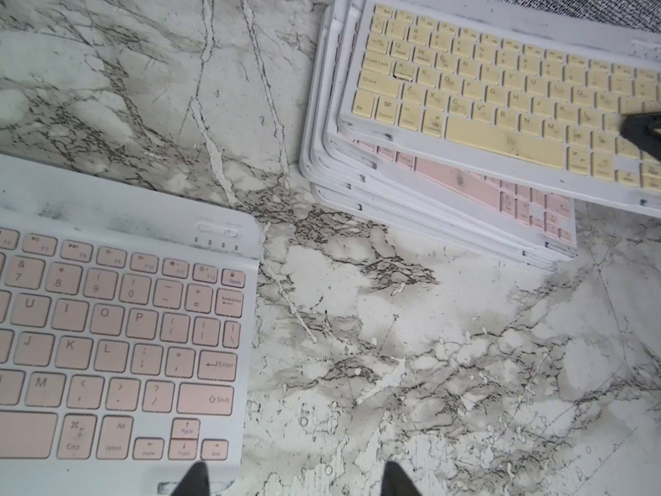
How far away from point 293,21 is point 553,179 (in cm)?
21.5

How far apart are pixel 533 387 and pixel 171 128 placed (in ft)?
1.05

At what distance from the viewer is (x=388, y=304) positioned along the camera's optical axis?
25.8 centimetres

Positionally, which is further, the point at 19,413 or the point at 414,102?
the point at 414,102

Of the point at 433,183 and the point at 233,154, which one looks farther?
the point at 433,183

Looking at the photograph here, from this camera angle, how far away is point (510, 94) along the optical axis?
10.99 inches

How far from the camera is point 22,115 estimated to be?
0.18 m

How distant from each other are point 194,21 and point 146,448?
0.25 meters

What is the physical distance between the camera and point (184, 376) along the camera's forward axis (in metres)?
0.18

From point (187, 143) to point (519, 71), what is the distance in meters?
0.24

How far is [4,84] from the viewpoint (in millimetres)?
180

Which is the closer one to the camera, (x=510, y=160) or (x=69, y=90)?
(x=69, y=90)

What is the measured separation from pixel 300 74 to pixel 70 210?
0.605 ft

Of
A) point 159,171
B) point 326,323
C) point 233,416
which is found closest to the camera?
point 233,416

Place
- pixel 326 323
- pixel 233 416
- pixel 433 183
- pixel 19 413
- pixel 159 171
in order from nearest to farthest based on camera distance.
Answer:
pixel 19 413
pixel 233 416
pixel 159 171
pixel 326 323
pixel 433 183

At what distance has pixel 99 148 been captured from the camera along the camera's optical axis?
194 millimetres

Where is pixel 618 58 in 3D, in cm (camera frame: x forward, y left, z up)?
(29.9, -20.6, 12.8)

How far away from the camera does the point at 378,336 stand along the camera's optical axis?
0.810 ft

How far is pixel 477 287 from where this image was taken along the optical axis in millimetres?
303

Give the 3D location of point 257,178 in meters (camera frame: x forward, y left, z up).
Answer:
(0.238, 0.049, 0.042)

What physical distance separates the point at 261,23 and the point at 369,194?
0.14m

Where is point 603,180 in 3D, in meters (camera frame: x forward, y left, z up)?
(0.265, -0.177, 0.041)

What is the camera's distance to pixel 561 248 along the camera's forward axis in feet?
1.06
